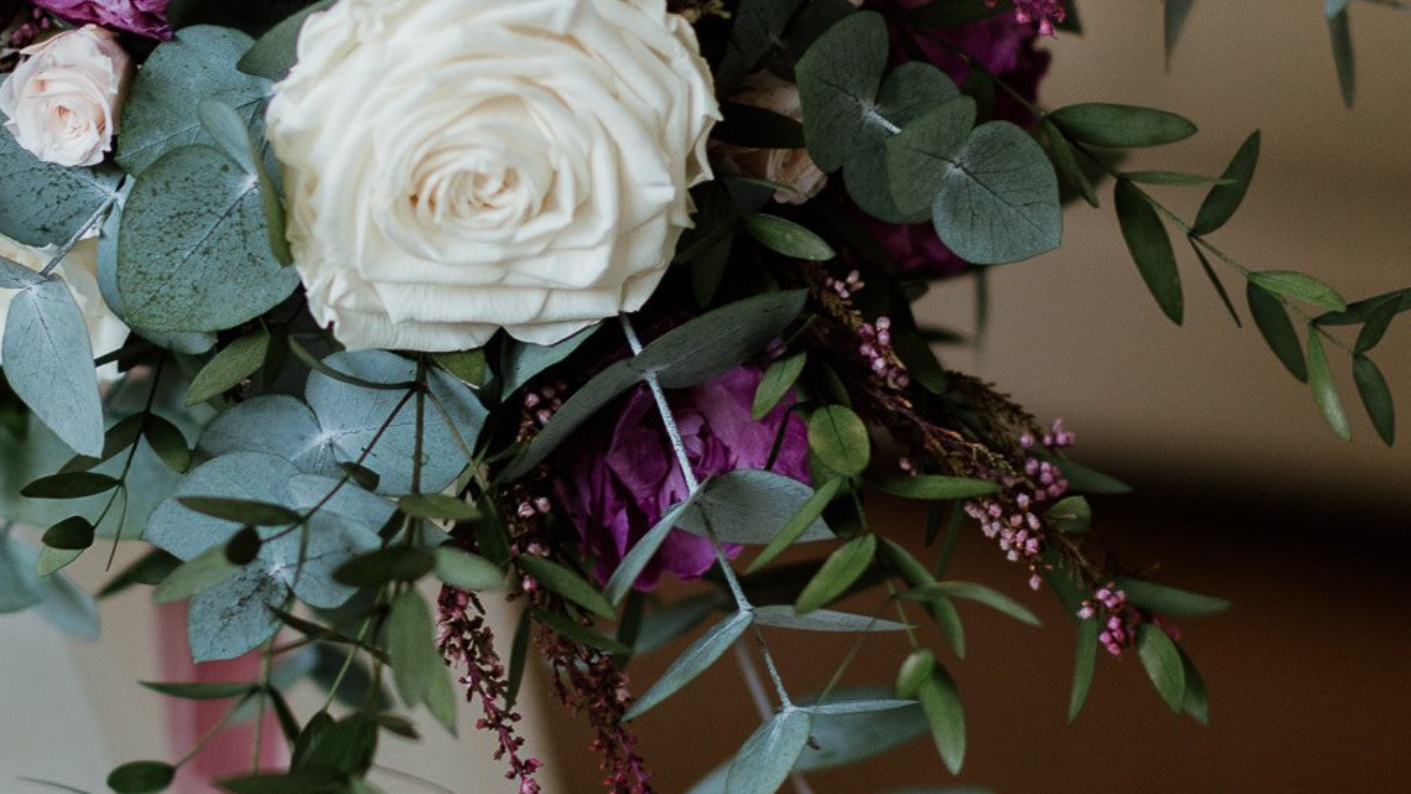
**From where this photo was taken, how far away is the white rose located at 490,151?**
34.3 inches.

